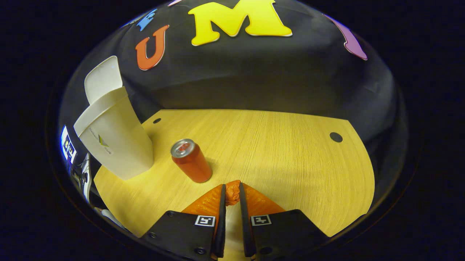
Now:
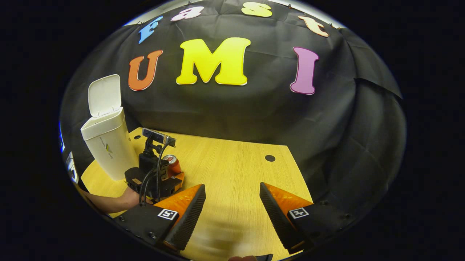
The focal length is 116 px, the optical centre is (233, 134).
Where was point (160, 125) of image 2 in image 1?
[181, 102]
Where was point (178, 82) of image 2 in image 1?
[194, 43]
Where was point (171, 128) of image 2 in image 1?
[195, 104]
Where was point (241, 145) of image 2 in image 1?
[294, 120]
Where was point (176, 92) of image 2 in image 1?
[194, 57]
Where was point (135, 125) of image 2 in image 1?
[156, 108]
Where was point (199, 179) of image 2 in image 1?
[238, 176]
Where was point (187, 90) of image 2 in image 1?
[209, 51]
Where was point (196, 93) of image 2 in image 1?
[222, 51]
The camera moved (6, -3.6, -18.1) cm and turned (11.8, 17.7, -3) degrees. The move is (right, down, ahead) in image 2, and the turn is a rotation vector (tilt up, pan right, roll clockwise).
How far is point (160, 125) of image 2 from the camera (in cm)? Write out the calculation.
In image 1: (181, 102)
Lens distortion: too large to triangulate
Estimated depth ≈ 64.5 cm
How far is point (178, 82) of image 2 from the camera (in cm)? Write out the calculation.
In image 1: (194, 43)
Lens distortion: too large to triangulate
Estimated depth ≈ 48.8 cm
